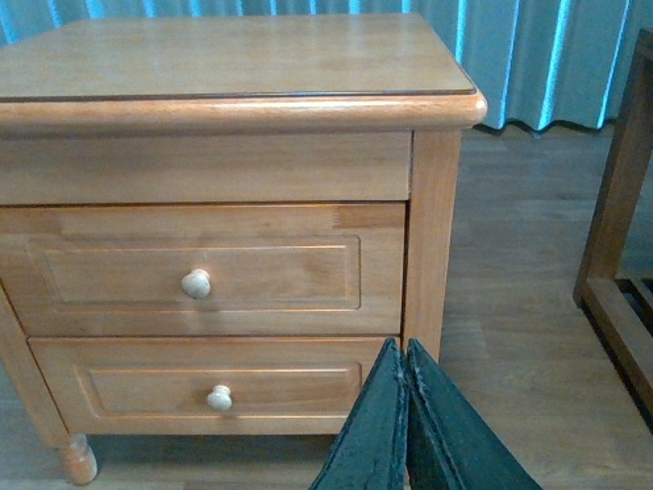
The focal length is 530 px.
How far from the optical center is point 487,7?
1.372 m

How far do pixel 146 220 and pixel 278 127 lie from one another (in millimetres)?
147

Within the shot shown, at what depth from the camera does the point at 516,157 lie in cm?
141.1

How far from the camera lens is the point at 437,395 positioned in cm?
8.0

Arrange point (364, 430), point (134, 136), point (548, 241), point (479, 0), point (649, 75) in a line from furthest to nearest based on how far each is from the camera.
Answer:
point (479, 0) → point (548, 241) → point (649, 75) → point (134, 136) → point (364, 430)

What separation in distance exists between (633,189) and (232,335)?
0.628 meters

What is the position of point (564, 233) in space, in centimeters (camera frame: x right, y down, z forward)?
(50.2, -2.4, 108.5)

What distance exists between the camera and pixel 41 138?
1.350ft

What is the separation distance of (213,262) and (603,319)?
637 mm

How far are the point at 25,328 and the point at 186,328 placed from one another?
0.523 feet

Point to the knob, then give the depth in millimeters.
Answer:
(194, 282), 459 millimeters

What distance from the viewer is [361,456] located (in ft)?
0.227

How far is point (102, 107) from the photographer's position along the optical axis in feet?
1.276

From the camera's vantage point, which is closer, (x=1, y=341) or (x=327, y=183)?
(x=327, y=183)

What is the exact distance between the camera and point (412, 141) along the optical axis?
0.400m

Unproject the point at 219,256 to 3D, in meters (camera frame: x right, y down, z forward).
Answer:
(-0.094, 0.010, 0.466)

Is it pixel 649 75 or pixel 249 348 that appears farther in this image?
pixel 649 75

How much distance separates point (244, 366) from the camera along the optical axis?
21.19 inches
